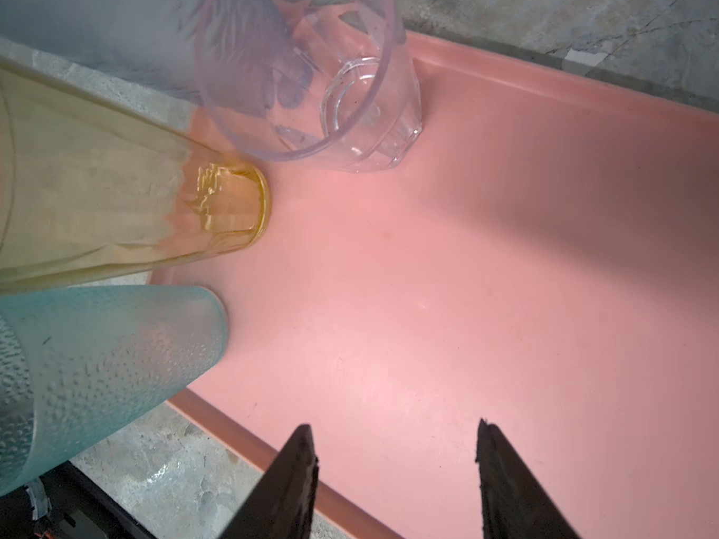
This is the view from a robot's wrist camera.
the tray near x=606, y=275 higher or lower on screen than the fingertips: higher
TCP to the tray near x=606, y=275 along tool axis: 9.5cm
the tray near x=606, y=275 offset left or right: 11.2cm right
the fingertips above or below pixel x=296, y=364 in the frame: below
